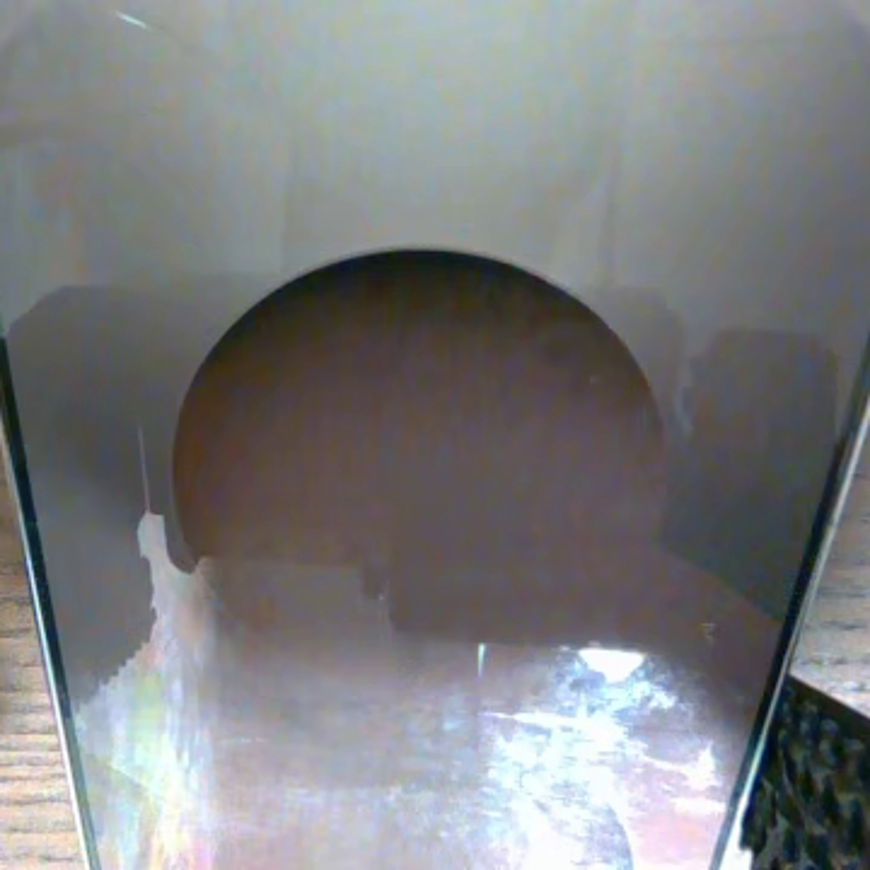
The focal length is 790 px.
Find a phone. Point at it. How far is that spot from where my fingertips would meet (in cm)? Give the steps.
Where the fingertips would meet: at (355, 713), depth ≈ 9.5 cm
Phone: at (445, 267), depth ≈ 6.8 cm
Forward = object depth − fingertip depth = 6.8 − 9.5 = -2.7 cm
Right of the fingertips ≈ 0.8 cm
Down from the fingertips ≈ -4.8 cm
Straight-line distance = √(forward² + right² + down²) = √((-2.7)² + 0.8² + (-4.8)²) = 5.6 cm
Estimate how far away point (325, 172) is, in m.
0.065
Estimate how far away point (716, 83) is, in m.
0.061
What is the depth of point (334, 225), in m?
0.067
